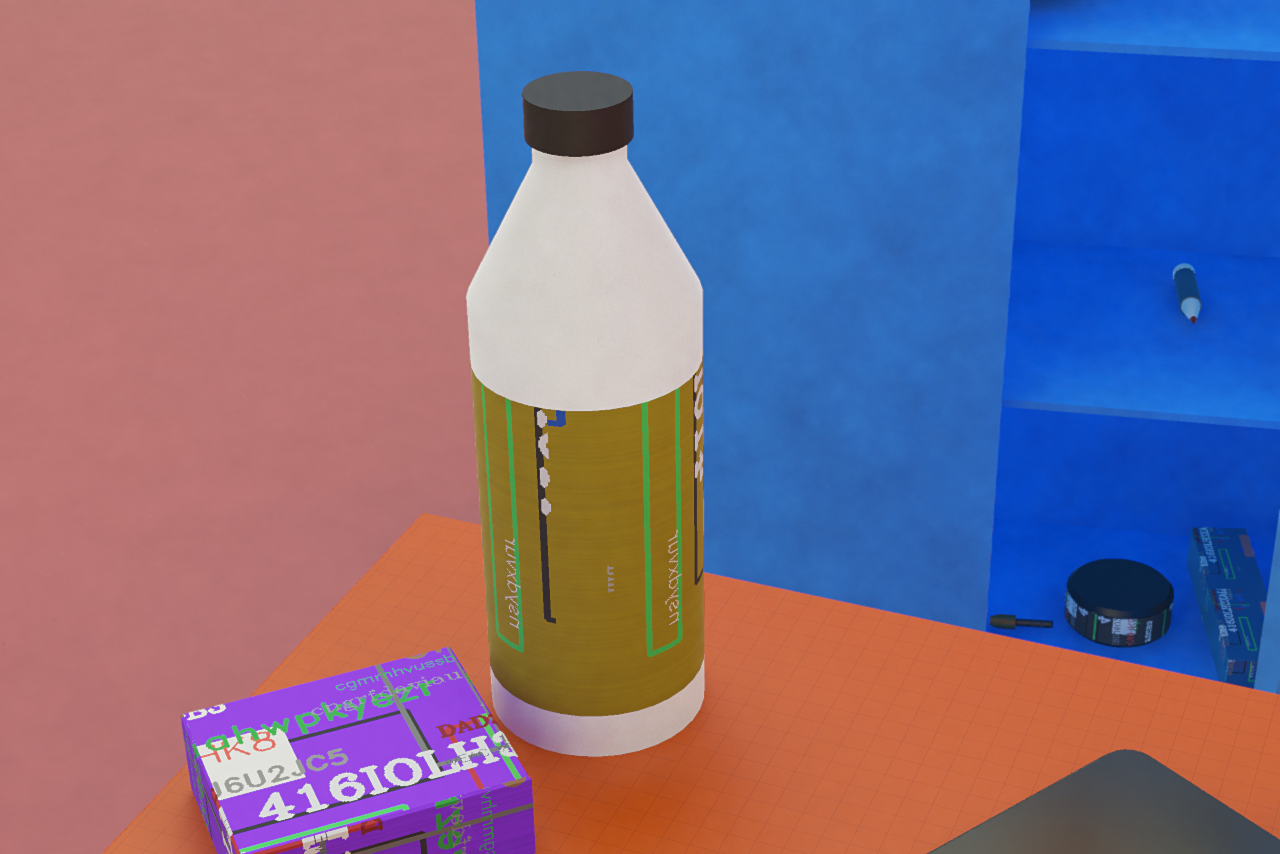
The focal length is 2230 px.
### Determine whether the bottle located at (x=589, y=439) is positioned farther from the camera than the spot at (x=993, y=9). Yes or no?
no

### What's the z-distance of the box located at (x=362, y=767) from the camera, in inches? Just the number.
24.6

### Give me the range from the camera to the spot at (x=91, y=320). Use inches. Just the number.
91.7

### Estimate the extra distance from the camera to the spot at (x=1201, y=483) compared with the spot at (x=1161, y=839). Use inches. Just the number.
49.9

### Under 40 in from the camera, the spot at (x=81, y=501)? Yes or no?
no

### What is the depth value of the spot at (x=296, y=670), in inches? Just the number.
28.1

